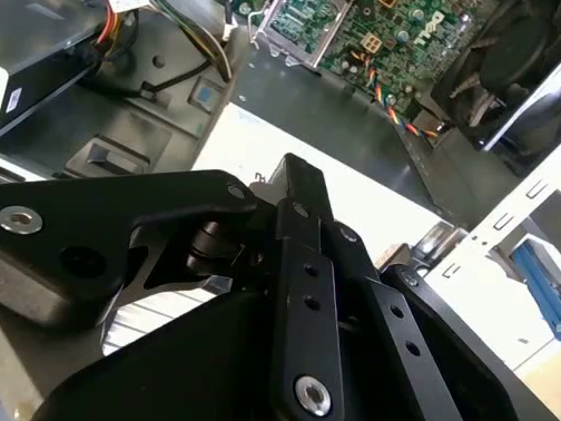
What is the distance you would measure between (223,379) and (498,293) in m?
0.486

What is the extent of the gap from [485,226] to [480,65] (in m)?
0.102

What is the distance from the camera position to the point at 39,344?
0.066 meters

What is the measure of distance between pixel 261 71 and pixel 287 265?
202 mm

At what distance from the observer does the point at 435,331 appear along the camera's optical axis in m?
0.102

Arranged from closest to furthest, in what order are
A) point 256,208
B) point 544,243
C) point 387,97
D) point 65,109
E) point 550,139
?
point 256,208, point 550,139, point 65,109, point 387,97, point 544,243

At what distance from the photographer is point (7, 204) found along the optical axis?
0.238 feet

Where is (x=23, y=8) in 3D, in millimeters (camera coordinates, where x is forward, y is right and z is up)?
(252, -151, 119)

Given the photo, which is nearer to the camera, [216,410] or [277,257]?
[216,410]

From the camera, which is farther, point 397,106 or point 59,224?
point 397,106

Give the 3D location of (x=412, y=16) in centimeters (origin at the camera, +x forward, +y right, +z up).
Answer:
(31.3, 9.6, 14.1)

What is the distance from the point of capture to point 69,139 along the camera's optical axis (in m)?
0.294

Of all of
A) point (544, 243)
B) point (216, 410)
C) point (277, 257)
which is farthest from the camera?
point (544, 243)

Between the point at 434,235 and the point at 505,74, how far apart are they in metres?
0.093

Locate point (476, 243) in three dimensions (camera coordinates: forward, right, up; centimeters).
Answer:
(22.8, 10.2, -1.7)

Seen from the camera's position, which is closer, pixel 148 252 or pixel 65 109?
pixel 148 252

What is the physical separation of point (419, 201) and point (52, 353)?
0.681 feet

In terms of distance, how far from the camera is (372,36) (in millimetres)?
315

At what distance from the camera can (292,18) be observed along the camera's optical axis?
0.316 metres

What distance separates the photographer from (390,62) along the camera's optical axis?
1.094 ft

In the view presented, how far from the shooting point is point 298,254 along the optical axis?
94mm

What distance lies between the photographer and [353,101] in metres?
0.340

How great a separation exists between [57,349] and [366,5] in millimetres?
312
